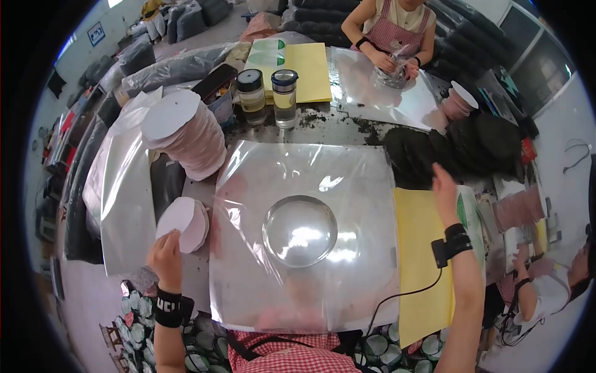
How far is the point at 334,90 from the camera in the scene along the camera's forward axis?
66.2 centimetres

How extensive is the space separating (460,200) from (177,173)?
93.2cm

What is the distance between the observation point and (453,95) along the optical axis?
23.36 inches

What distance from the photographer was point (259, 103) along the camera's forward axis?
49.2 centimetres

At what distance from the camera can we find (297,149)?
0.562 metres

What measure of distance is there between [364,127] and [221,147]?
18.75 inches

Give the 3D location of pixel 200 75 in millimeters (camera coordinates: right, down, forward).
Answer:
(-548, -587, 651)

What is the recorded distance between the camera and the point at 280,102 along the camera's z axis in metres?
0.475

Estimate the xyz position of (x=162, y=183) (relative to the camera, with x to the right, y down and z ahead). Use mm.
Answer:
(-492, -45, 465)

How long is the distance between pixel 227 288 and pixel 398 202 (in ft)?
1.745

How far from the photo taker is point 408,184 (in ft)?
1.784

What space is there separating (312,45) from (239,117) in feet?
1.928

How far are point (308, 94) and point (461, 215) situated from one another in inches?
26.75

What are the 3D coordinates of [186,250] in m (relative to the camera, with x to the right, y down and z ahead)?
(-0.343, 0.141, 0.410)

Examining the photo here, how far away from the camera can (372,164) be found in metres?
0.562

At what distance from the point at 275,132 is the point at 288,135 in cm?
4.6

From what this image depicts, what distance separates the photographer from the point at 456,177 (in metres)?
0.580

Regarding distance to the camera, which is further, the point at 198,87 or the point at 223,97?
the point at 198,87

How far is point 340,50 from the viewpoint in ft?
2.571
